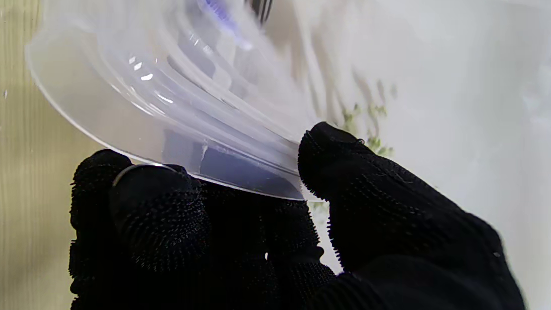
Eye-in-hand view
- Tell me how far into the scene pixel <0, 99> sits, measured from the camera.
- 183 millimeters from the camera.
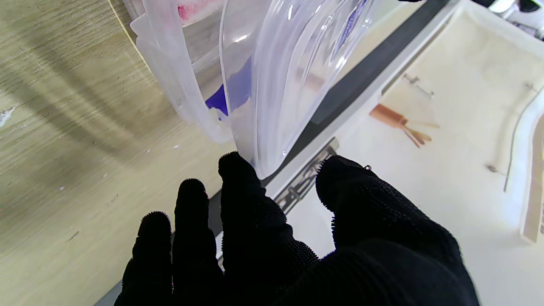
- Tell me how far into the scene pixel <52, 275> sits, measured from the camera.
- 248 millimeters from the camera.
